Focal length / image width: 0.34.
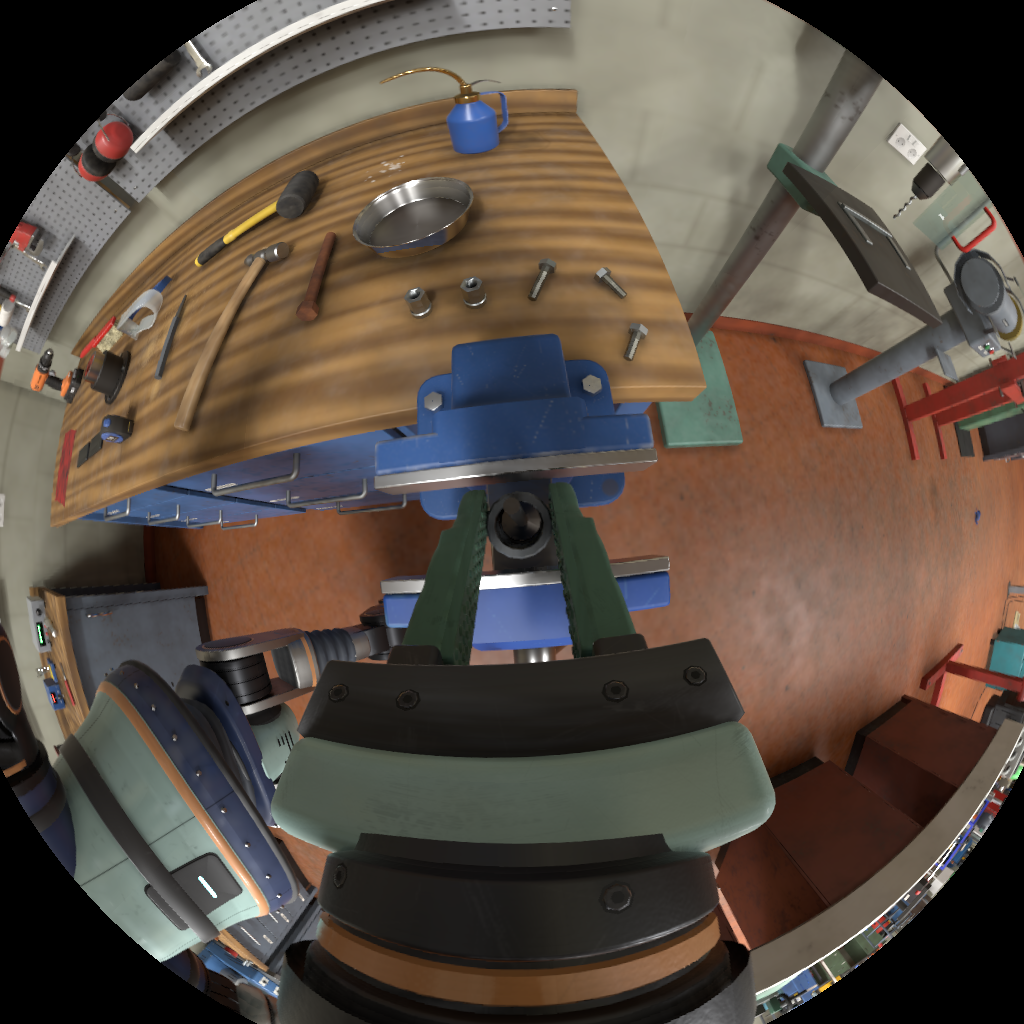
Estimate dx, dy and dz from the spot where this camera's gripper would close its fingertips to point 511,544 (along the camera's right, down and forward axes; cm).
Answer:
(-0.3, 2.1, 0.3)

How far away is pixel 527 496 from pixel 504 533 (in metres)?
0.043

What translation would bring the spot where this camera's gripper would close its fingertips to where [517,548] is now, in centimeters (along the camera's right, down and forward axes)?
(-0.1, 2.2, -1.2)

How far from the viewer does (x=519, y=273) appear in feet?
1.002

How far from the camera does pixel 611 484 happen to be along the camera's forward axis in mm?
267

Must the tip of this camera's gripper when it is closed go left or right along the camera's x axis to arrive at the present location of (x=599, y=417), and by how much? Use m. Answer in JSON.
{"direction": "right", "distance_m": 0.040}

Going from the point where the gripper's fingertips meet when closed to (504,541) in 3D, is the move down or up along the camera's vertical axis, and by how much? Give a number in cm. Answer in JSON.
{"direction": "down", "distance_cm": 1.9}

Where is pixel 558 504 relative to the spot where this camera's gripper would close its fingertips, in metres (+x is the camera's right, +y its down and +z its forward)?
(0.016, 0.002, -0.026)

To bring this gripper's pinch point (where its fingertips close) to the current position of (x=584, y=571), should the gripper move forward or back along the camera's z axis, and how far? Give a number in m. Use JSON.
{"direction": "back", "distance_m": 0.069}

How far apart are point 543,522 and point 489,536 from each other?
27 millimetres

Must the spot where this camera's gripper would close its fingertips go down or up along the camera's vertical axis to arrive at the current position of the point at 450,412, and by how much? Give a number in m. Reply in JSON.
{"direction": "up", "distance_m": 0.045}

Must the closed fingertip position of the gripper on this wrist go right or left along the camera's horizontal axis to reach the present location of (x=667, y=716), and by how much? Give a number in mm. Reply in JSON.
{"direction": "right", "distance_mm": 22}

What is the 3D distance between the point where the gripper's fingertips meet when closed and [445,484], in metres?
0.038

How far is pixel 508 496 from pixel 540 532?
1.16 inches

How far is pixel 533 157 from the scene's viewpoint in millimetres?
327

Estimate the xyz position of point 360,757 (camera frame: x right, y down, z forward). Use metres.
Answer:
(-0.025, 0.040, 0.043)

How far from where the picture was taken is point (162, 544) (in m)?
1.301

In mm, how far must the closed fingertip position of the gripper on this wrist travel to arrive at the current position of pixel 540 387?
91

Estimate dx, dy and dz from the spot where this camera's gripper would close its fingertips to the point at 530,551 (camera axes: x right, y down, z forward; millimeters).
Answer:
(5, 22, -17)

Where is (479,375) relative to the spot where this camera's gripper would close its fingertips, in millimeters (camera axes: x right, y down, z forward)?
(-25, -88, 52)
